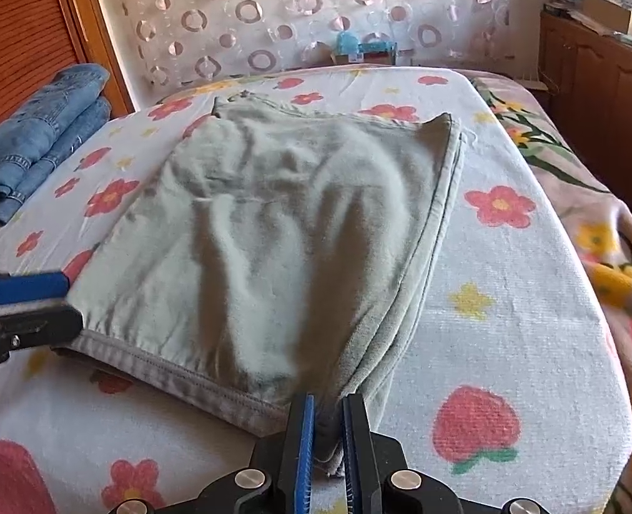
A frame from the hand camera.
Q1. Between the surface at (x=152, y=222) and the surface at (x=590, y=479), which is further from where the shot was taken?
A1. the surface at (x=152, y=222)

Q2. the depth at the surface at (x=192, y=276)?
A2. 16.9 centimetres

Q3. By what amount is the surface at (x=206, y=72) deeper than the surface at (x=303, y=216)?
A3. 188.7 centimetres

Q4. What distance is the surface at (x=289, y=217) from the camera at?
A4. 18.7 centimetres

Q5. What depth does the camera see the surface at (x=269, y=8) at?
A5. 182.5 centimetres

